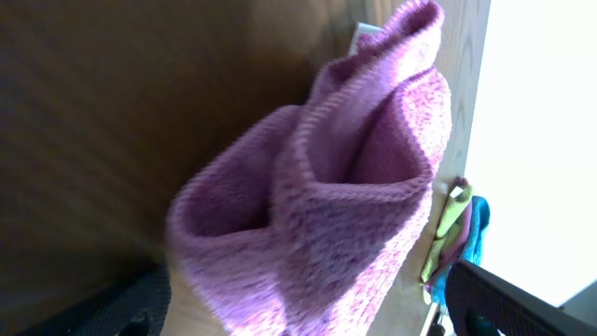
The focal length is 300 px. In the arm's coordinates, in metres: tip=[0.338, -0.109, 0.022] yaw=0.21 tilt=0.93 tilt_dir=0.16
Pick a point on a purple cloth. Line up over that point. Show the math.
Purple cloth: pixel (297, 217)
Spot straight below the gripper: (297, 275)
Offset right in the picture ≈ -0.007 m
Offset up in the picture ≈ 0.029 m
Picture right, in the arm's axes = (cos(yaw), sin(yaw)) = (cos(0.21), sin(0.21)) = (0.978, 0.208)
Picture up, in the arm's axes = (-sin(yaw), cos(yaw)) = (-0.208, 0.978)
Move = offset right · picture right + offset up · picture up = -0.007 · (0.978, 0.208) + 0.029 · (-0.208, 0.978) = (-0.013, 0.027) m
New position = tip + move = (0.338, -0.109) + (-0.013, 0.027) = (0.325, -0.082) m
Distance to move = √((-0.013)² + 0.027²) = 0.030 m
Lined up to begin with (within 0.02 m)? 0.030 ≥ 0.02, so no
